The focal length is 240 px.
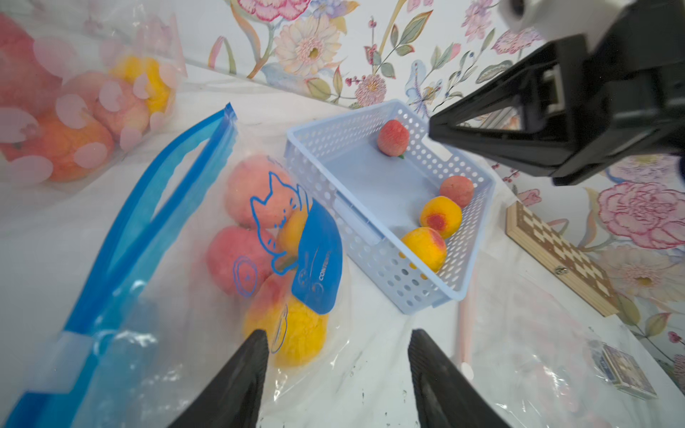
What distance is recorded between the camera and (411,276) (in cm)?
24.4

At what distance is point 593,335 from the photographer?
0.434 meters

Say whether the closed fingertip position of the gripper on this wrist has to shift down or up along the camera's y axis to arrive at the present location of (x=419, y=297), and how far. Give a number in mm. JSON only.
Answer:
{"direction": "down", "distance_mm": 38}

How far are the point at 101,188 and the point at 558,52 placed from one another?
369 millimetres

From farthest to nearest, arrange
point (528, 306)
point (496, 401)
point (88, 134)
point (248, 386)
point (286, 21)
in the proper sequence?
point (286, 21), point (528, 306), point (496, 401), point (88, 134), point (248, 386)

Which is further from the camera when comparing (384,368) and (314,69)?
(314,69)

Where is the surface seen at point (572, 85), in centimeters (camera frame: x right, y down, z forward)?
(12.2, -6.0, 12.5)

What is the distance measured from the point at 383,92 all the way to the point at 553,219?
57.7 centimetres

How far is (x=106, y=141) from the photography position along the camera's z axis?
222mm

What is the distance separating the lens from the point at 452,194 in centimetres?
44.6

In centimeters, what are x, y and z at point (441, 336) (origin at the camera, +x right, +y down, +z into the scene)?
(12.5, 14.8, 29.5)

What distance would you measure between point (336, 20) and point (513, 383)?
624 millimetres

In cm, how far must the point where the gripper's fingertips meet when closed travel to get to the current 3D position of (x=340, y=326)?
16.8

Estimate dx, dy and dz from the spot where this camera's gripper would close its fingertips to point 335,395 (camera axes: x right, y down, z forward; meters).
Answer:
(-0.003, 0.104, 0.116)

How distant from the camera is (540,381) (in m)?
0.317

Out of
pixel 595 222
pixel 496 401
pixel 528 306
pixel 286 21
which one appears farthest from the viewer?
pixel 595 222

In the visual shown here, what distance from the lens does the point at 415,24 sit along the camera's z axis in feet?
1.755

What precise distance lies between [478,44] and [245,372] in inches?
31.44

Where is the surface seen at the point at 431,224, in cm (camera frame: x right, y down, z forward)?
(14.5, 2.3, 37.6)

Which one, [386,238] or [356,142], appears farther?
[356,142]

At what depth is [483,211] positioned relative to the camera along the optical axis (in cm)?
36.8

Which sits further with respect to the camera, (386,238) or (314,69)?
(314,69)

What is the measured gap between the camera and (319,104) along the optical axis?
0.521m

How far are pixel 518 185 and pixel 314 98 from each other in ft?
2.180

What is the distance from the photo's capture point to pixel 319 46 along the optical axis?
500 mm

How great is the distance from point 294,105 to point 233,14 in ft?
0.552

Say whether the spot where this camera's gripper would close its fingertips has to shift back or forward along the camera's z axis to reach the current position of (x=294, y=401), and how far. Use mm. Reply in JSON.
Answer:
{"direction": "forward", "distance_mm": 102}
